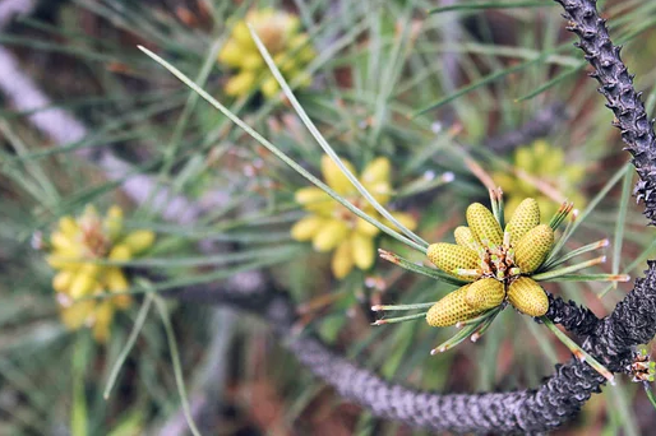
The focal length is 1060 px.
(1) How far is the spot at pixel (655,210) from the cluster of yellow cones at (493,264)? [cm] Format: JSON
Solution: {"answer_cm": 5.1}
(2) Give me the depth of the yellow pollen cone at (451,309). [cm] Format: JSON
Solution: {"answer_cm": 31.5}
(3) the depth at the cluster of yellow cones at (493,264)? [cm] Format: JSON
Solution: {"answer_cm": 32.3}
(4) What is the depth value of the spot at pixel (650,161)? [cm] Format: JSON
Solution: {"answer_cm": 30.6}
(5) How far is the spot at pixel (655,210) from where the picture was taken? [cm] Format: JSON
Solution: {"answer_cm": 30.4}
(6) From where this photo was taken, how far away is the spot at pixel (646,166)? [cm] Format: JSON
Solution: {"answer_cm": 30.6}
